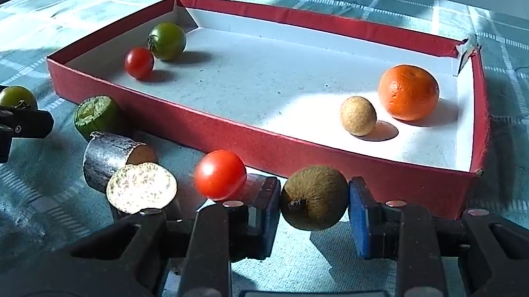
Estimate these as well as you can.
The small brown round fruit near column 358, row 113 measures 0.9 in across.
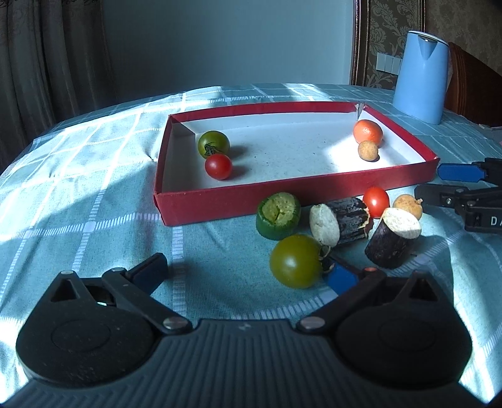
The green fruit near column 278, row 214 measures 1.2 in across.
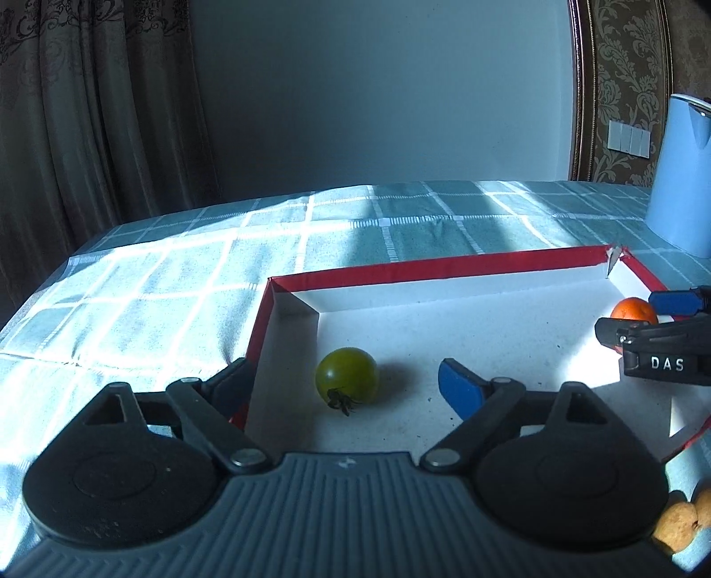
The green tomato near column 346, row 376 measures 1.3 in across.
